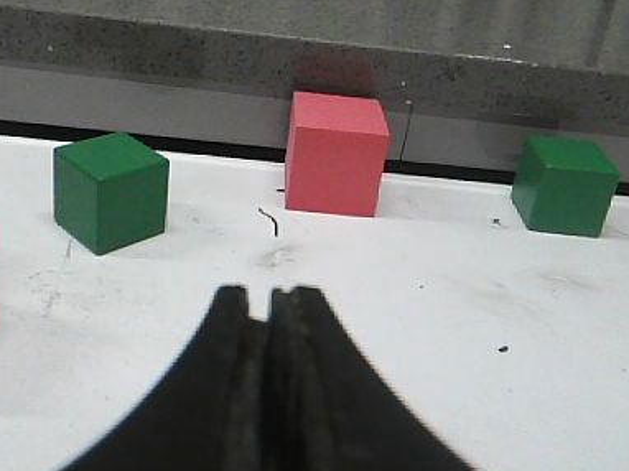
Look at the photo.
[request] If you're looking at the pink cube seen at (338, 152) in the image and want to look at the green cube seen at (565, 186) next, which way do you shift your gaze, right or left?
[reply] right
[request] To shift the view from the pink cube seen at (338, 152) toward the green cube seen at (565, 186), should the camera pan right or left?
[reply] right
